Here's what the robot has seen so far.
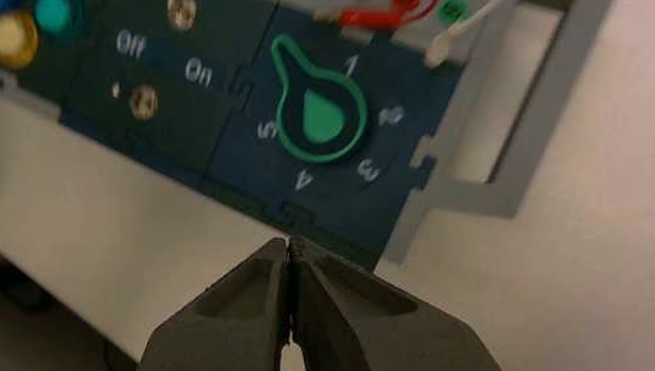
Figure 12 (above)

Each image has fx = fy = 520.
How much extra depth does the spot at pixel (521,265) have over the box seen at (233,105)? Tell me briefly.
Roughly 2.2 inches farther from the camera.
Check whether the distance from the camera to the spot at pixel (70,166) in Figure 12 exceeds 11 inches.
yep
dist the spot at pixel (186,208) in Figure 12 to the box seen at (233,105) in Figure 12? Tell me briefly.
4.6 inches or so.
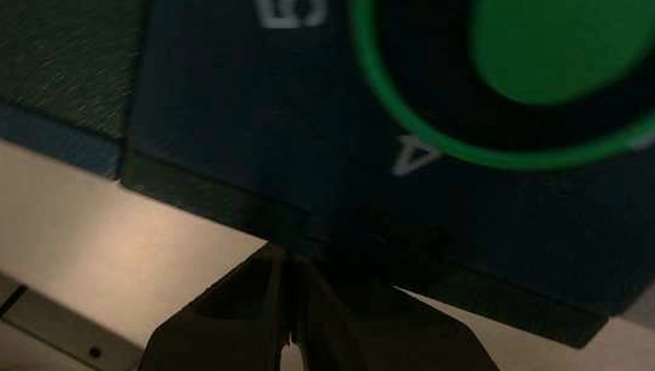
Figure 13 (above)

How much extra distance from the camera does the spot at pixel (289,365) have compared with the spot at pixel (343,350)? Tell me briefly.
Approximately 6.3 inches.
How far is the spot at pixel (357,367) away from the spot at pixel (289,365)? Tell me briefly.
About 7.0 inches apart.
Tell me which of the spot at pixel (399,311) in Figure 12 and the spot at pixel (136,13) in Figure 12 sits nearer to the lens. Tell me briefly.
Pretty sure it's the spot at pixel (399,311) in Figure 12.
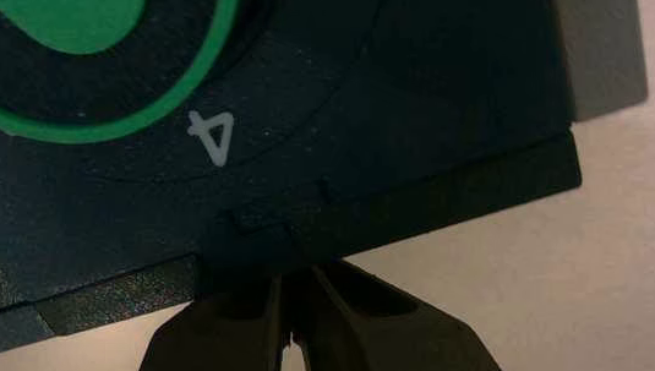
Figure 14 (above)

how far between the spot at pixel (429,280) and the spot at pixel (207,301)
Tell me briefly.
It's about 4.8 inches.
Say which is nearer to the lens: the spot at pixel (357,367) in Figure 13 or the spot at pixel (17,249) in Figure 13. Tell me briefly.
The spot at pixel (357,367) in Figure 13 is closest.
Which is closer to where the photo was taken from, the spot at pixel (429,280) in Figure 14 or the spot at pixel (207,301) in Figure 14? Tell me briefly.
It's the spot at pixel (207,301) in Figure 14.
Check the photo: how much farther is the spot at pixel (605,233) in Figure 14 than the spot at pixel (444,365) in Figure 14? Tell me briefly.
Around 4.6 inches, I think.
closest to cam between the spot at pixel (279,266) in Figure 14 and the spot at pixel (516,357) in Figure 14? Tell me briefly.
The spot at pixel (279,266) in Figure 14, I think.
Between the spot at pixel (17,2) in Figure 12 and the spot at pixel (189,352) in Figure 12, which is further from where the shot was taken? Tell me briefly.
The spot at pixel (17,2) in Figure 12.
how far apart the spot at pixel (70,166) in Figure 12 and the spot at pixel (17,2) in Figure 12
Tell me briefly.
roughly 5.1 inches
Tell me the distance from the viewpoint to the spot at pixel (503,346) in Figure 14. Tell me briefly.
8.7 inches.
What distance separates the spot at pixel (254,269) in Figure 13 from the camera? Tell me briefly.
I'd estimate 4.4 inches.
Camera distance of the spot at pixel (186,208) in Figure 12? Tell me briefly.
I'd estimate 14.2 inches.
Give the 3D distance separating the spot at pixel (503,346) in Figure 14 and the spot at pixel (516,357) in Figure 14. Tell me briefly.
I get 0.3 inches.
